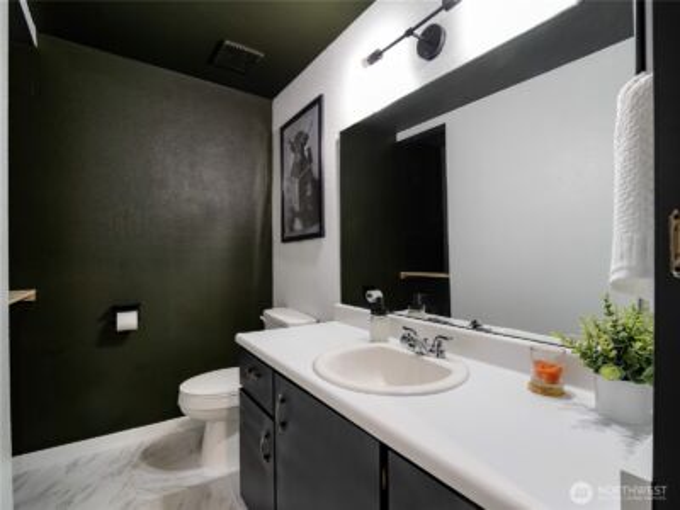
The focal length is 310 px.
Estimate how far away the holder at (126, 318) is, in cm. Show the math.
Edges: (126, 304), (126, 332)
Actual size ≈ 18.1 cm
Size in the image = 332 - 304 = 28 px
Depth = focal length × actual size / size in the image = 310 × 18.1 / 28 = 200.4 cm
